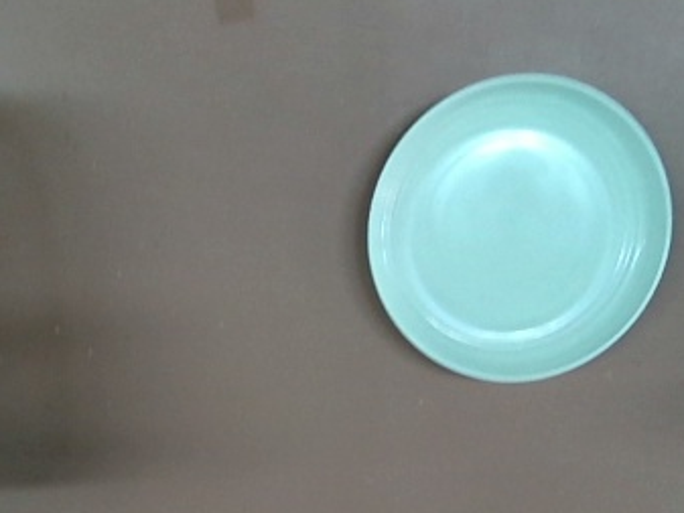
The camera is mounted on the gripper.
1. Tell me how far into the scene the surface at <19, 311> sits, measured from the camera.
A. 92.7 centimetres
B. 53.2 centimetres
B
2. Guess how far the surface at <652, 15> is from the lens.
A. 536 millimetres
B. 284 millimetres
A
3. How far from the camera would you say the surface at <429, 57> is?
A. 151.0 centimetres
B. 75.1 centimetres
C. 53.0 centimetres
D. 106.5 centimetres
C
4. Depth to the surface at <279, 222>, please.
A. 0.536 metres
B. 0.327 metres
A
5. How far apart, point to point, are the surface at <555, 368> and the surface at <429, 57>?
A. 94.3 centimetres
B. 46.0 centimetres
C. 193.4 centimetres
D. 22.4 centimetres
D
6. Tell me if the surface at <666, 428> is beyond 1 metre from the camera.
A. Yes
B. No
B
